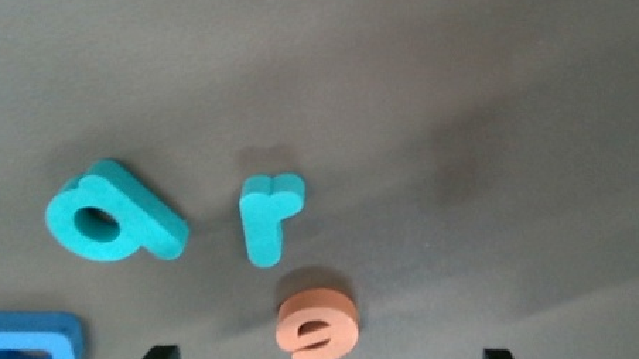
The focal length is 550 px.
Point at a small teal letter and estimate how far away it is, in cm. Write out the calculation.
Location: (103, 215)
Edges: (89, 257), (148, 190)
Size in the image = sqrt((148 - 89)^2 + (257 - 190)^2) = 89 px
Real size ≈ 2.5 cm
Distance = focal length * real size / size in the image = 550 * 2.5 / 89 = 15.4 cm
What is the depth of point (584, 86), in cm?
13.8
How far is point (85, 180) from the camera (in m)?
0.132
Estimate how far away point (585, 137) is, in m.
0.146
